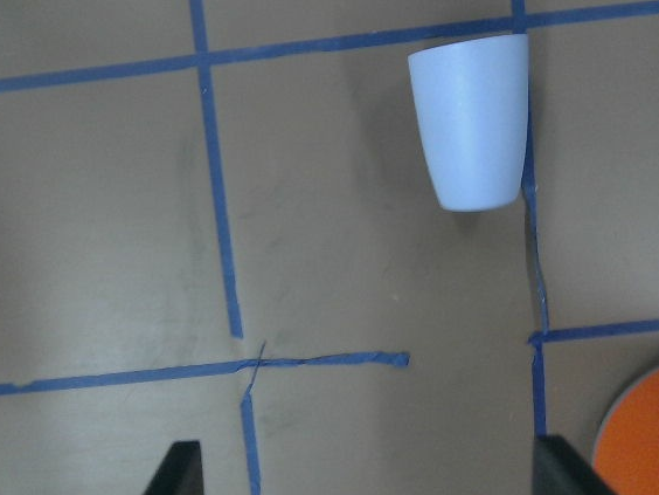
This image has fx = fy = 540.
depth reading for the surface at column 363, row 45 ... 16 in
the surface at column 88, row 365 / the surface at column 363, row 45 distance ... 13 in
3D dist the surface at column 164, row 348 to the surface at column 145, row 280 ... 2 in
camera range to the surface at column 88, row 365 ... 17 in
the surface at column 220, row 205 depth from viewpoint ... 17 in
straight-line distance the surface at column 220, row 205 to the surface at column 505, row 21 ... 10 in
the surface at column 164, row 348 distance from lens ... 17 in
